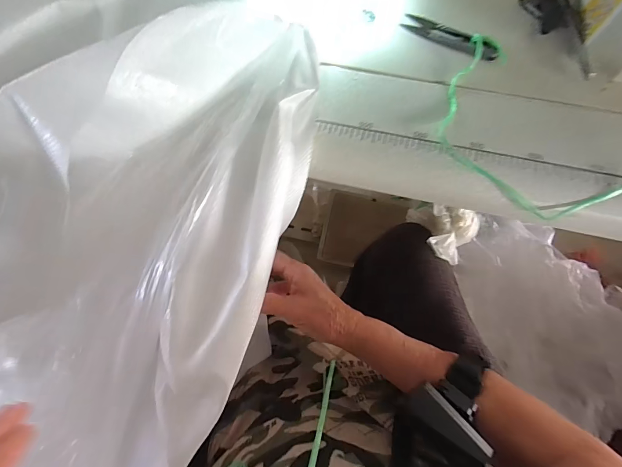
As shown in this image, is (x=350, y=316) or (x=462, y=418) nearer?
(x=462, y=418)

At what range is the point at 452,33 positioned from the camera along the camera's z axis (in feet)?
1.08

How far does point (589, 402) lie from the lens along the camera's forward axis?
0.64 metres

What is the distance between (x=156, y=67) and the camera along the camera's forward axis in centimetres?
26.0

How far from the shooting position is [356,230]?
87.0 centimetres

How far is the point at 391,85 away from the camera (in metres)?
0.32

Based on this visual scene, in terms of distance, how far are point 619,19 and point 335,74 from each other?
238 millimetres

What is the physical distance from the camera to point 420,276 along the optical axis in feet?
1.48

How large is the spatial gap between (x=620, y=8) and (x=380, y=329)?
339 millimetres

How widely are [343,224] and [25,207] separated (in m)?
0.69

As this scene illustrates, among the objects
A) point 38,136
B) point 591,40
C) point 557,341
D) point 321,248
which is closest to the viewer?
point 38,136

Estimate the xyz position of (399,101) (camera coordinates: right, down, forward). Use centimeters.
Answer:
(8.3, -12.3, 31.0)

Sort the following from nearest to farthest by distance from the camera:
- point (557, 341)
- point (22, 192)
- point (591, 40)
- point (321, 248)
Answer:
1. point (22, 192)
2. point (591, 40)
3. point (557, 341)
4. point (321, 248)

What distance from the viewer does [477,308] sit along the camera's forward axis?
2.330 ft

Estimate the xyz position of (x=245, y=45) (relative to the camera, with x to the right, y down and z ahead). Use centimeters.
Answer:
(-5.6, -16.0, 28.2)

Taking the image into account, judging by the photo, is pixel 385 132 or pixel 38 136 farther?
pixel 385 132

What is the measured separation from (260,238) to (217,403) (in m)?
0.13

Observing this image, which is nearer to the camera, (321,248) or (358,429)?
(358,429)

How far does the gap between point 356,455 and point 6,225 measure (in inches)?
13.60

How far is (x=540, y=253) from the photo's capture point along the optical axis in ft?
2.24

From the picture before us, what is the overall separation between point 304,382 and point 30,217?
0.32 m

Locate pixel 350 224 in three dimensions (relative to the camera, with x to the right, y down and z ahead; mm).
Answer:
(104, -24, 875)

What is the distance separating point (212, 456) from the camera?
0.35m
